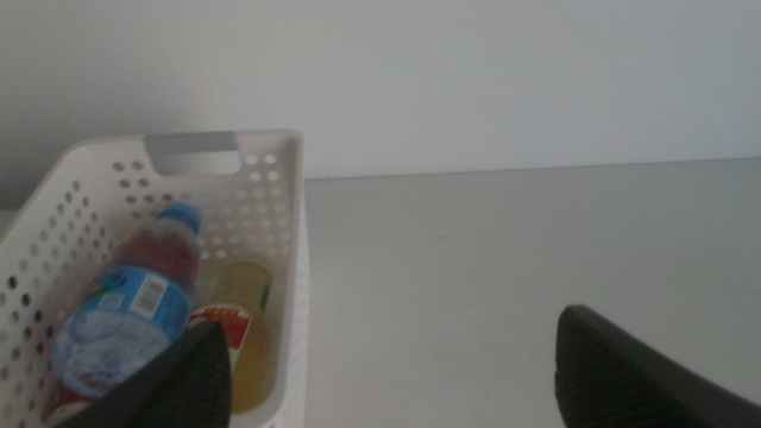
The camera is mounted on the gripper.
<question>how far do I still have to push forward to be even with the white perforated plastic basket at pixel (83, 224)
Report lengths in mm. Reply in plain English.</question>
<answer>In the gripper's forward direction, the gap from the tips to the white perforated plastic basket at pixel (83, 224) measures 289 mm.</answer>
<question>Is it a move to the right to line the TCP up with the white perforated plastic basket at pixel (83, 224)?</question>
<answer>No.</answer>
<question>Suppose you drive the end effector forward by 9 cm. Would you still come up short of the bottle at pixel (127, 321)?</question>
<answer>Yes.</answer>
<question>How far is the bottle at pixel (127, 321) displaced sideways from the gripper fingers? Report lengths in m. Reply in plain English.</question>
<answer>Compared with the fingertips, the bottle at pixel (127, 321) sits off to the side by 0.154 m left.</answer>
